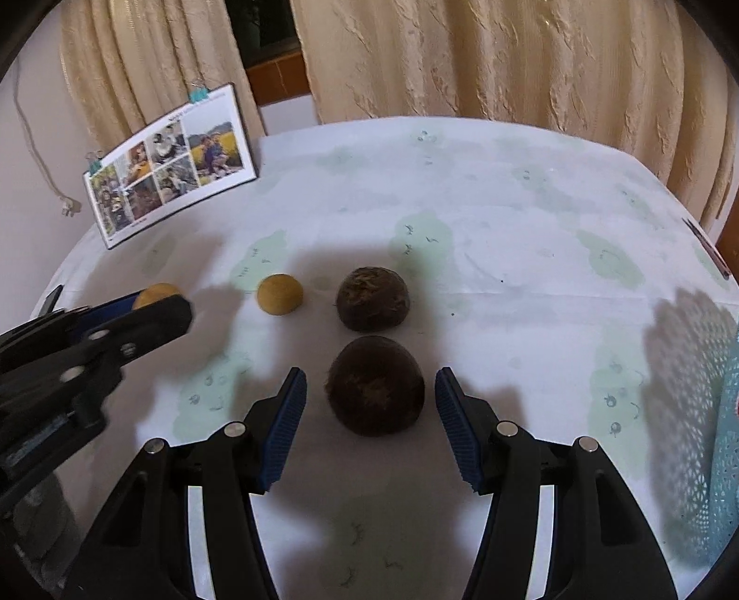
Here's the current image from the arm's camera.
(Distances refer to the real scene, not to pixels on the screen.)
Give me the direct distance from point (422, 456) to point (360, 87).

~65.0 cm

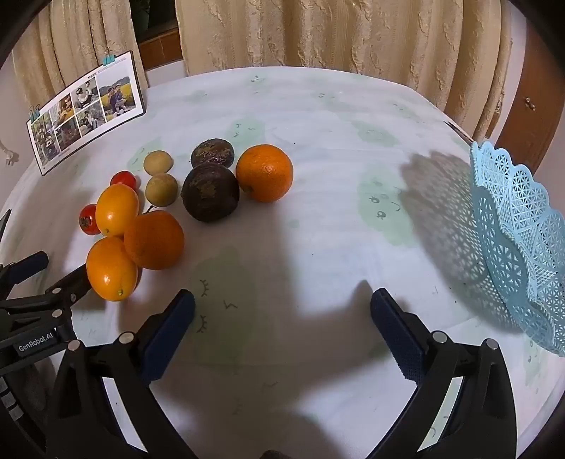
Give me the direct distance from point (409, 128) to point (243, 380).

~32.5 cm

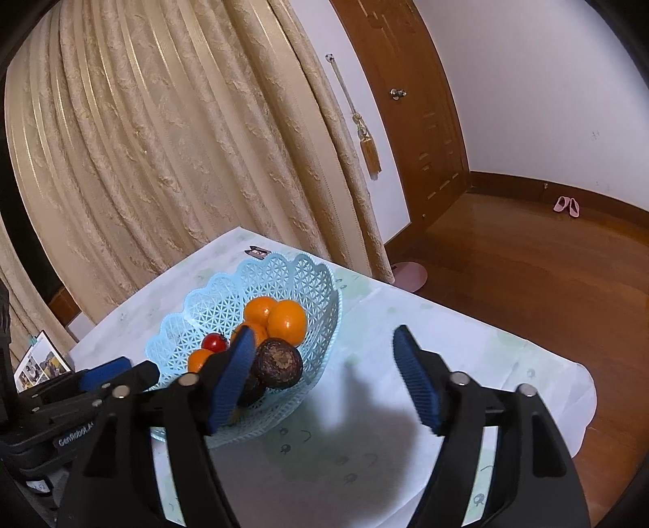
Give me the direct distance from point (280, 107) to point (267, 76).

~13.7 cm

